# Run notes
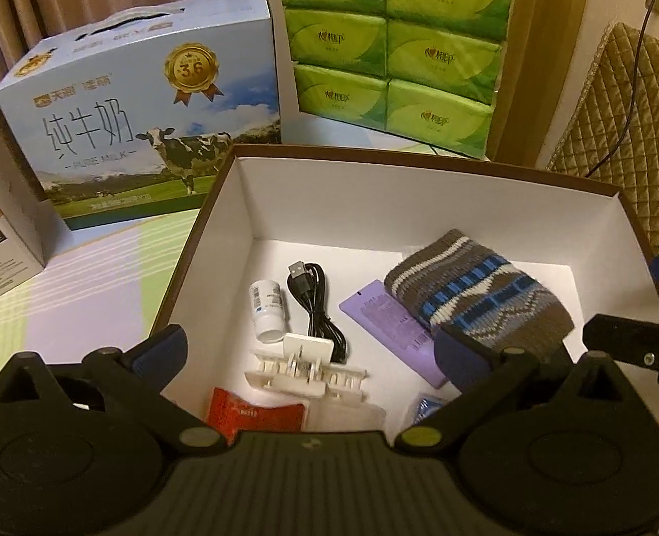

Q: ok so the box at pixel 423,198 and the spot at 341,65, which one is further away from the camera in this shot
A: the spot at 341,65
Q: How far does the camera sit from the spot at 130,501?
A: 0.043 m
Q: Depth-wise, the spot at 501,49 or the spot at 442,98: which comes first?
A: the spot at 501,49
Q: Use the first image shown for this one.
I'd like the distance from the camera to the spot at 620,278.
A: 0.257 m
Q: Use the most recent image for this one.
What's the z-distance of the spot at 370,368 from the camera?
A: 0.296 m
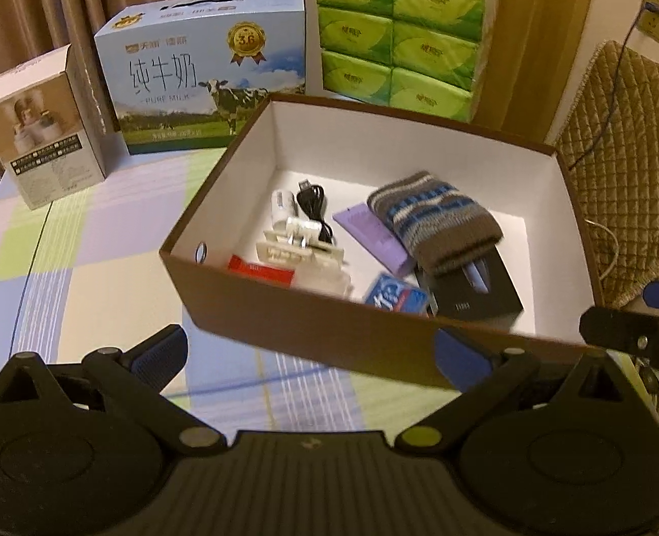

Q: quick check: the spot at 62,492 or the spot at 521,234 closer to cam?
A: the spot at 62,492
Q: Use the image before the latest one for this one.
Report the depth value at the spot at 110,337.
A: 0.306 m
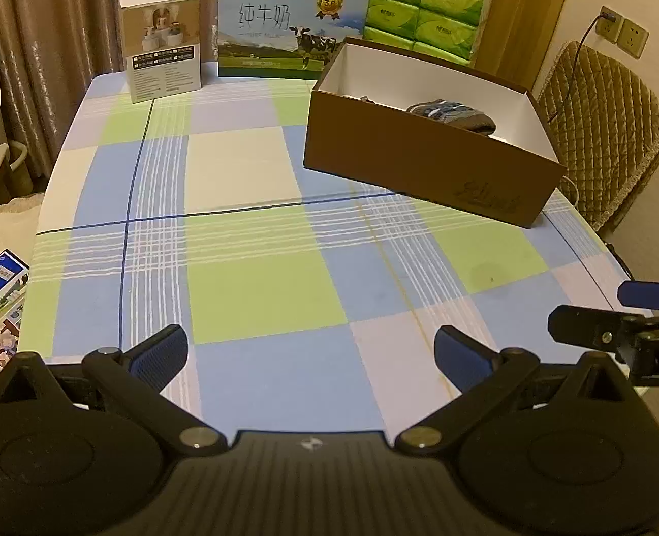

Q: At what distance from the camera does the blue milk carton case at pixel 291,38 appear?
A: 0.600 m
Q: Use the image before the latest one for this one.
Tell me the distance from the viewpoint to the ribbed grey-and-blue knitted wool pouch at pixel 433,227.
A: 0.336 m
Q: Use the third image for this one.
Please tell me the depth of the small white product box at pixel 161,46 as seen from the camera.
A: 0.502 m
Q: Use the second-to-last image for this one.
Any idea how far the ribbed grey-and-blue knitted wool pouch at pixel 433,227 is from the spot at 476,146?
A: 0.128 m
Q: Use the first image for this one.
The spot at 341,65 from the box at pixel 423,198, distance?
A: 0.230 m
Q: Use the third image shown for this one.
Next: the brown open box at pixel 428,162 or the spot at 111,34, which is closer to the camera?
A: the brown open box at pixel 428,162
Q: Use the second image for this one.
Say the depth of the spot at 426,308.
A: 0.342 m
